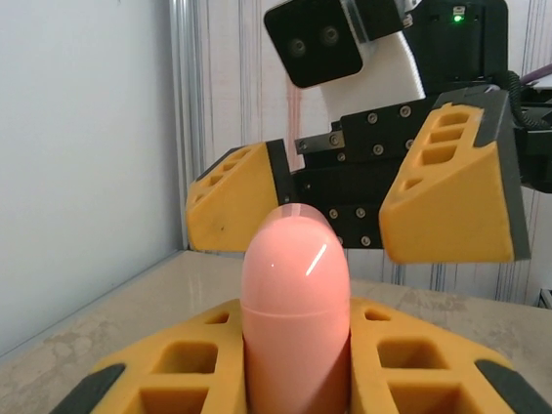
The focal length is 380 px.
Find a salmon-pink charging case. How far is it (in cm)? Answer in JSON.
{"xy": [295, 294], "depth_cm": 7.0}
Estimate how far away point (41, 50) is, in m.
0.607
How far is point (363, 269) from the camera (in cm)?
80.2
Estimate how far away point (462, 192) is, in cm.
10.0
